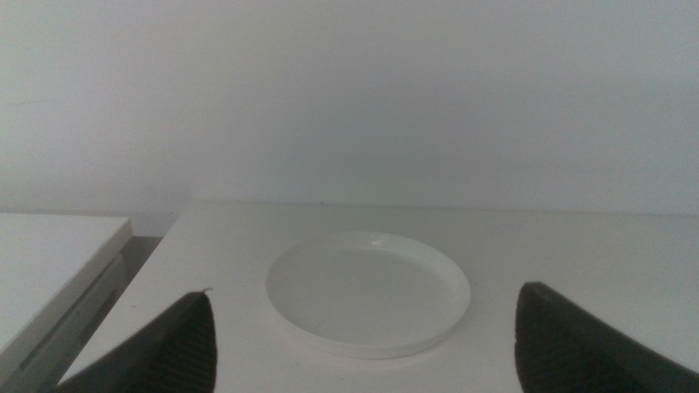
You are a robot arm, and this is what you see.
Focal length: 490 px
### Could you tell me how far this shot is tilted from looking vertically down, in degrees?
67°

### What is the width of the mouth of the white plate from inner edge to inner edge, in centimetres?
18.3cm

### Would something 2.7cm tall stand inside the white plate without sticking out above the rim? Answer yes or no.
no

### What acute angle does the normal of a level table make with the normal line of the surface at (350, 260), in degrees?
2°

